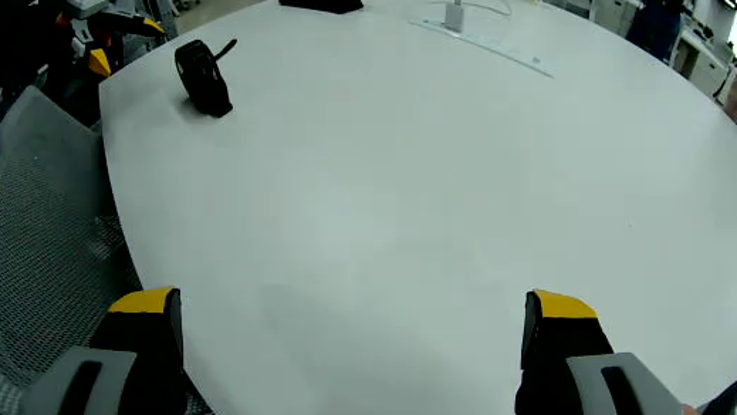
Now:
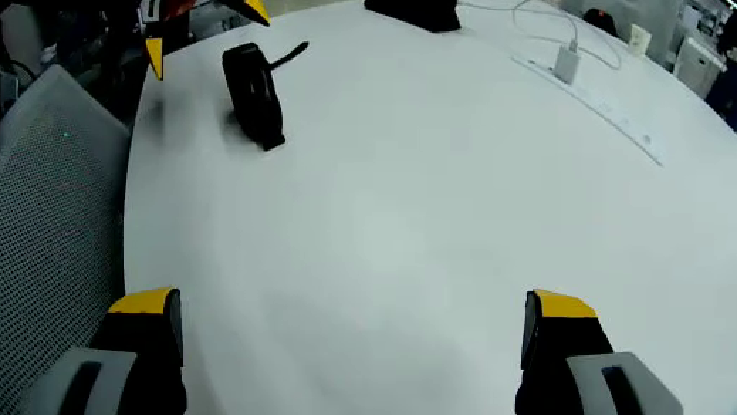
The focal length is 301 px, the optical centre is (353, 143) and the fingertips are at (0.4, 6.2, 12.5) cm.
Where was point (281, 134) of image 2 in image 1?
[229, 103]
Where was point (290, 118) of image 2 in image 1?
[232, 95]
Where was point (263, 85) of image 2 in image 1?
[211, 69]
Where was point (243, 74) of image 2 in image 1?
[195, 62]
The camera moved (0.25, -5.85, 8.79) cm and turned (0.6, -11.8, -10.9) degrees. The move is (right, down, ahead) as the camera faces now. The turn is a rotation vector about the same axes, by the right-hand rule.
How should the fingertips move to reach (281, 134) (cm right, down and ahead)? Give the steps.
Match in image 1: (229, 103)
Lens distortion: too large to triangulate
Estimated depth ~ 29.9 cm
Right of the camera = (x - centre x) * depth / focal length = (281 - 353) * 29.9 / 301 = -7.2 cm
Down from the camera = (y - centre y) * depth / focal length = (134 - 143) * 29.9 / 301 = -0.9 cm
Offset = (right, down, depth) - fingertips = (-7.2, -0.9, 29.9) - (0.4, 6.2, 12.5) = (-7.6, -7.1, 17.4) cm
If I closed now, would that point be between the fingertips? no
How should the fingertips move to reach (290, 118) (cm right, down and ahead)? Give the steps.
Match in image 1: (232, 95)
Lens distortion: too large to triangulate
Estimated depth ~ 32.6 cm
Right of the camera ~ -7.0 cm
Down from the camera ~ -2.7 cm
Offset = (right, down, depth) - fingertips = (-7.0, -2.7, 32.6) - (0.4, 6.2, 12.5) = (-7.4, -8.9, 20.1) cm
If I closed now, would that point be between the fingertips? no
